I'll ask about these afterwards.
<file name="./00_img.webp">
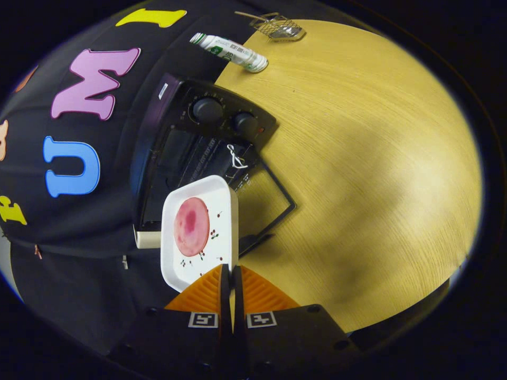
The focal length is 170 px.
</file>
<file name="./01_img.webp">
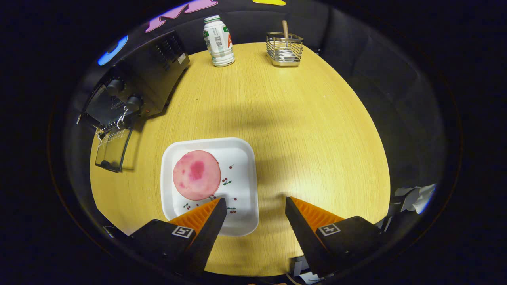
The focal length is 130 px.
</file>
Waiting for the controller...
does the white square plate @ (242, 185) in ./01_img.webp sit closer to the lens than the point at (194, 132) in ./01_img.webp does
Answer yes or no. Yes.
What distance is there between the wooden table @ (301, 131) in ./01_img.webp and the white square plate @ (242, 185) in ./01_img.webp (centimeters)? About 13.5 centimeters apart.
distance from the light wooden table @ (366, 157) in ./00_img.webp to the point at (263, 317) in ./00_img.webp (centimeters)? Somewhere around 22.9 centimeters.
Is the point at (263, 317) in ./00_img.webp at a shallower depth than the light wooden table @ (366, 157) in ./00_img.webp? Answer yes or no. Yes.
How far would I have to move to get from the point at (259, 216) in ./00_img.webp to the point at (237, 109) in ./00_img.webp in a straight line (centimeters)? About 21.3 centimeters, straight-line.
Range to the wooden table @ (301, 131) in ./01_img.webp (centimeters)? 20.3 centimeters from the camera.
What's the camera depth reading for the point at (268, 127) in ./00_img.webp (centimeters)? About 26.8 centimeters from the camera.
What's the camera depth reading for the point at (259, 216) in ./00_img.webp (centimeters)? Somewhere near 31.7 centimeters.
